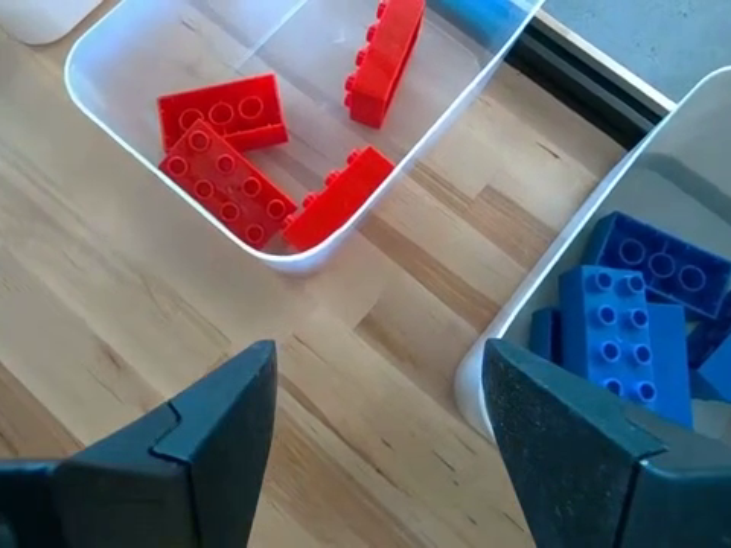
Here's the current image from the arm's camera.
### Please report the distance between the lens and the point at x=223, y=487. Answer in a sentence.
That's 0.071 m.

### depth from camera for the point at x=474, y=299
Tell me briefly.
Looks like 0.275 m.

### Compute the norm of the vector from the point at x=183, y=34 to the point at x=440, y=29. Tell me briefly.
Best guess: 0.158 m.

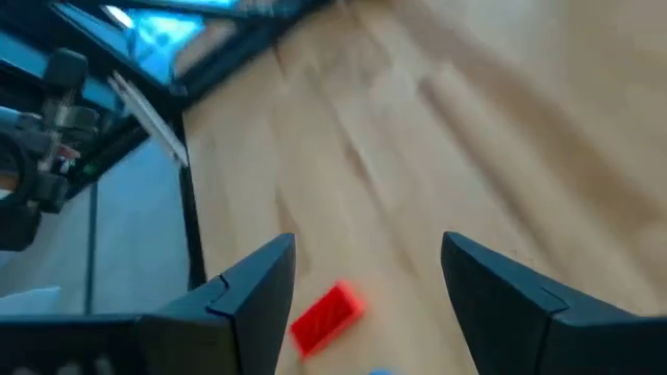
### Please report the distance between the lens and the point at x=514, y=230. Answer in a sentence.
That's 0.273 m.

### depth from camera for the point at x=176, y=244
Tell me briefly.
Looks like 0.443 m.

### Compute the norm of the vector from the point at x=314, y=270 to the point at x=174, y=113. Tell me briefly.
Best guess: 0.374 m.

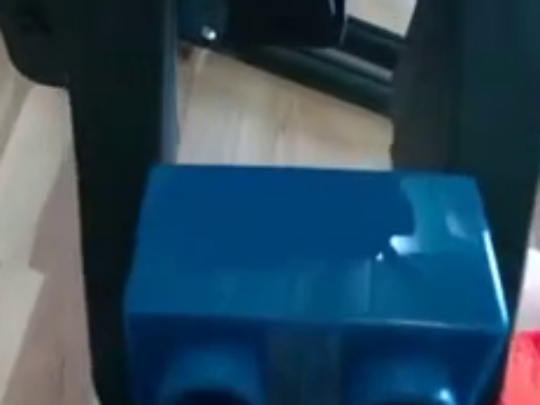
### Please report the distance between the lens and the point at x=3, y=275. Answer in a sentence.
That's 0.384 m.

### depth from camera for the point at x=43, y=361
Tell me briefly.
Looks like 0.364 m.

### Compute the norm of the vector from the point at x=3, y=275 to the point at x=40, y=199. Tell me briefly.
Best guess: 0.056 m.

